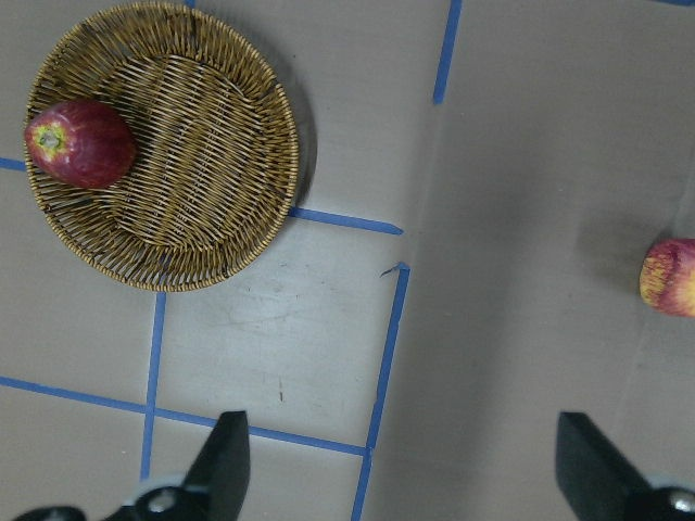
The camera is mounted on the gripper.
**Question:** Estimate the camera's range to the spot at pixel (x=106, y=339). In millimeters, please.
**Answer:** 526 mm

**Question:** How far is the spot at pixel (x=404, y=417) away from the spot at pixel (x=83, y=320)? In millimeters, please.
**Answer:** 348 mm

**Question:** What's the 3D distance the spot at pixel (x=106, y=339) to the spot at pixel (x=141, y=73)? In millimeters, please.
**Answer:** 269 mm

**Question:** For this image, determine the depth of the spot at pixel (x=404, y=417). In millimeters, please.
**Answer:** 518 mm

